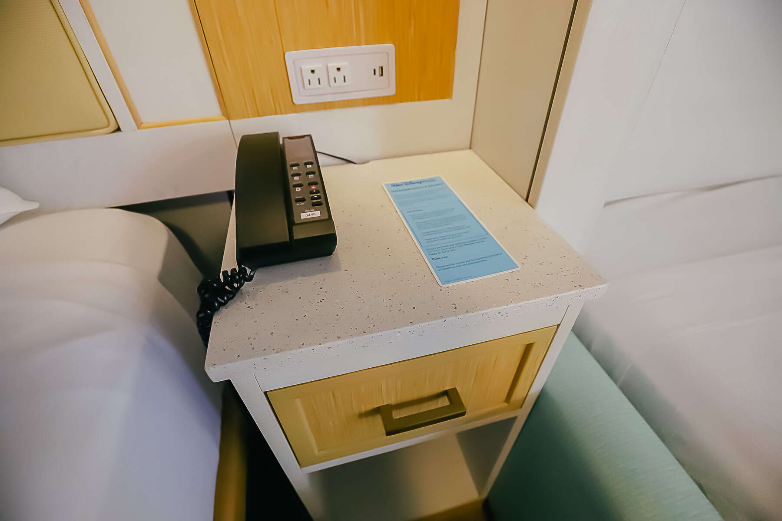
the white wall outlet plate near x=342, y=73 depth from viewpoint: 63.9 cm
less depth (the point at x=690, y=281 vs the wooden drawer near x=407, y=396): The wooden drawer near x=407, y=396
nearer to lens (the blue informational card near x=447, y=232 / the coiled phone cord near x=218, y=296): The coiled phone cord
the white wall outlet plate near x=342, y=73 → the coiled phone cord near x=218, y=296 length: 37.4 cm
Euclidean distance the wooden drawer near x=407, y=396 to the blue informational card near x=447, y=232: 20.7 cm
